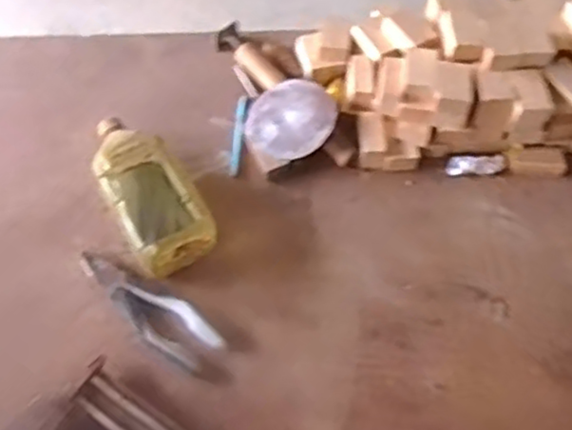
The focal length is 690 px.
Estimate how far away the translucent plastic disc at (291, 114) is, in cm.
90.7
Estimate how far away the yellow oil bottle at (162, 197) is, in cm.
82.4
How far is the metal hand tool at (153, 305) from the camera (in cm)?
76.9
